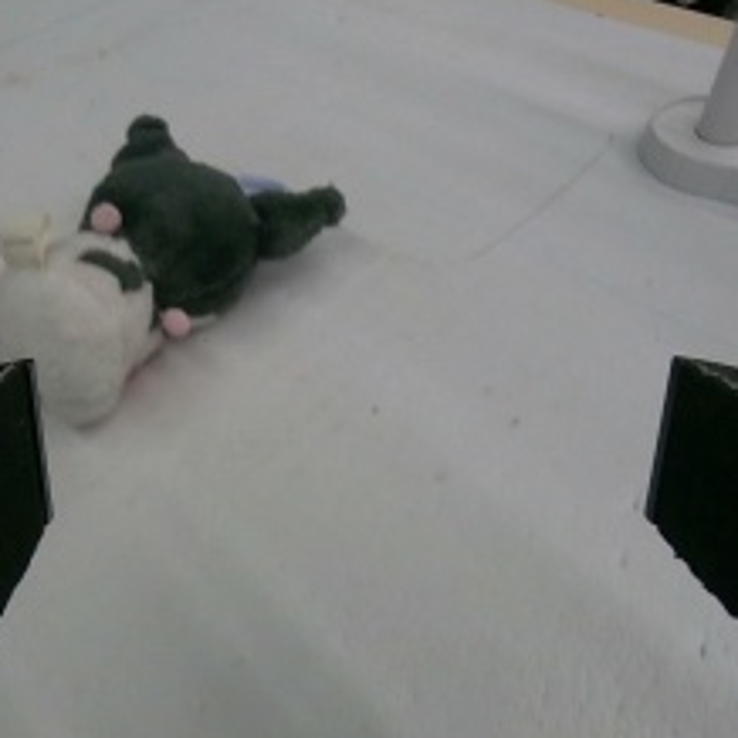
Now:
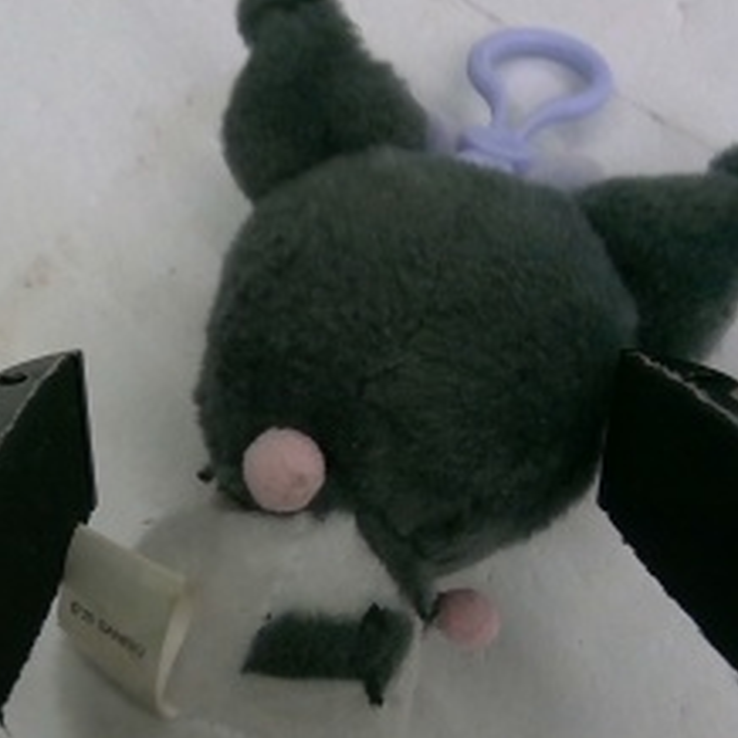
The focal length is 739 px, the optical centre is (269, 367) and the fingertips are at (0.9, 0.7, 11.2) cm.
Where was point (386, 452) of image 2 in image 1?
[146, 220]
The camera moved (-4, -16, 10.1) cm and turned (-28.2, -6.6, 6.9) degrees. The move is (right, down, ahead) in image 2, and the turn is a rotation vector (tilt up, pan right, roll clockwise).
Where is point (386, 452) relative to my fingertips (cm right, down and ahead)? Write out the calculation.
Same point in image 1: (146, 220)
Lens distortion: small
Corrected for the turn = (146, 220) rotated by (28.2, 6.6, -6.9) degrees = (167, -217)
Shift in y = -217 - 452 = -669 px
Pixels from centre = -217 - 367 = -584 px
Depth = (focal length * move down - pixels from centre * move ahead) / shift = (739 * (-16) - (-584) * 10.1) / (-669) = (-11824 - (-5898.4)) / (-669) = -5925.6 / (-669) = 8.9 cm
Right of the camera = (x - centre x) * depth / focal length = (386 - 269) * 8.9 / 739 = 1.4 cm
Down from the camera = (y - centre y) * depth / focal length = (452 - 367) * 8.9 / 739 = 1.0 cm
From the fingertips = (right, down, depth) - fingertips = (1.4, 1.0, 8.9) - (0.9, 0.7, 11.2) = (0.5, 0.3, -2.3) cm
Would closing now pinch that exact spot? yes
